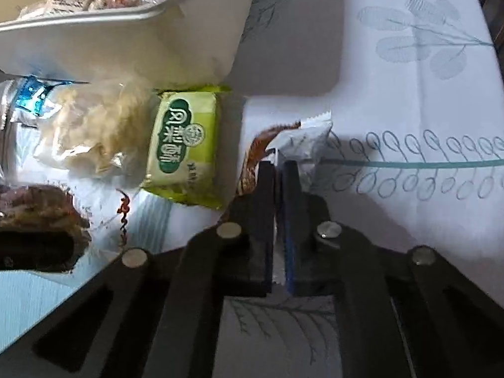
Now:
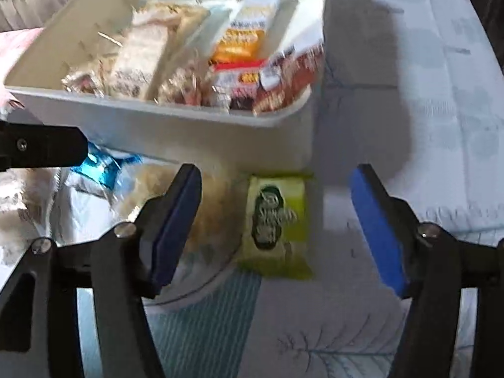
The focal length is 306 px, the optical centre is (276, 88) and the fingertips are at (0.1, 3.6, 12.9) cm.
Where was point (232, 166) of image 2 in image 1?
[143, 79]
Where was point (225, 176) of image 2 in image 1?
[136, 90]
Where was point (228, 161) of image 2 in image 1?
[136, 72]
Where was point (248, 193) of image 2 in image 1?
[159, 109]
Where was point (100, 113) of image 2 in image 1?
[30, 40]
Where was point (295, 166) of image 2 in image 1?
[206, 78]
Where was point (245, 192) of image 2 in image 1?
[156, 108]
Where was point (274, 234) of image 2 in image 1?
[179, 154]
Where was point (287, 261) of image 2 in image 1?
[191, 185]
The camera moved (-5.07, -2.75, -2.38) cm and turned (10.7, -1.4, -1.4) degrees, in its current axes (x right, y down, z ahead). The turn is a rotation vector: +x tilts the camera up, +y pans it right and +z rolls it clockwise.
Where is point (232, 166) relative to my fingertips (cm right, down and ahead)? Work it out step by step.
Match in image 1: (143, 79)
Lens distortion: too large to triangulate
Estimated depth ≈ 20.7 cm
Right of the camera ≈ -3.1 cm
Down from the camera ≈ 5.4 cm
Offset = (right, down, depth) - fingertips = (-3.1, 5.4, 20.7) - (0.1, 3.6, 12.9) = (-3.2, 1.8, 7.8) cm
Between the fingers? no
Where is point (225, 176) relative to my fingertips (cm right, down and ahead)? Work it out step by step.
Match in image 1: (136, 90)
Lens distortion: too large to triangulate
Estimated depth ≈ 21.8 cm
Right of the camera ≈ -3.8 cm
Down from the camera ≈ 6.6 cm
Offset = (right, down, depth) - fingertips = (-3.8, 6.6, 21.8) - (0.1, 3.6, 12.9) = (-3.9, 3.0, 8.9) cm
Between the fingers? no
